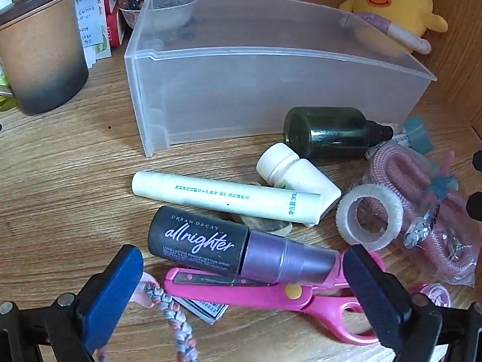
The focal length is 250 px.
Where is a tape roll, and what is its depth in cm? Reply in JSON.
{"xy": [347, 223], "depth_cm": 13.1}
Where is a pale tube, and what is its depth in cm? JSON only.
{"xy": [235, 198], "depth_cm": 12.3}
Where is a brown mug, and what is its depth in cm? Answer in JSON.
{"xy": [42, 75], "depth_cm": 15.0}
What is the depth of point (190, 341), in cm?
9.9
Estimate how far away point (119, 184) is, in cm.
14.8
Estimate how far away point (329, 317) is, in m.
0.10
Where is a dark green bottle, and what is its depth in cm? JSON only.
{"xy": [318, 134], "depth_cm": 14.7}
